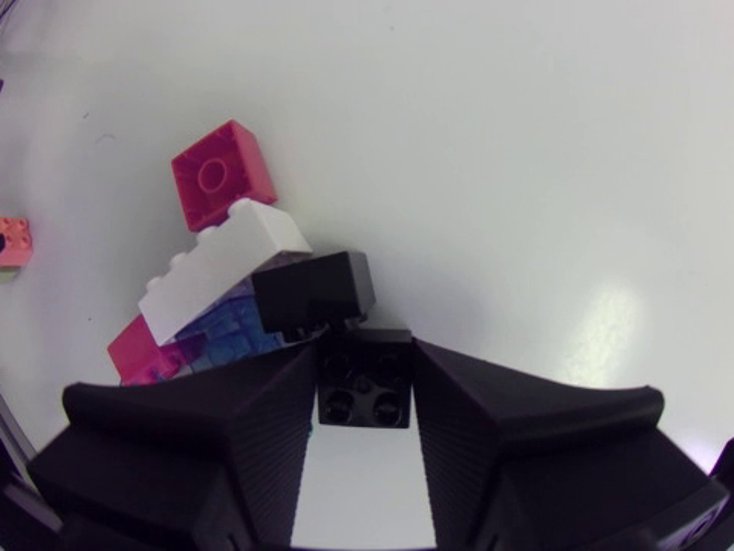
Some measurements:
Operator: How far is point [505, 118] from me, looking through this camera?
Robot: Roughly 0.119 meters from the viewpoint.
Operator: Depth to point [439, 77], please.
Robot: Maybe 0.122 meters.
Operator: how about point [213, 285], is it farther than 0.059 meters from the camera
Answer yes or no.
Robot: yes
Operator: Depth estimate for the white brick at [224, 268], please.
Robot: Estimated at 0.106 meters.
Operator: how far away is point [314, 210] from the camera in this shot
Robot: Depth: 0.132 meters.
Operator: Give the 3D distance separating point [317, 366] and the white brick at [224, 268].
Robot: About 0.044 meters apart.
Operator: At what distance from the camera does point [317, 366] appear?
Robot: Somewhere near 0.111 meters.
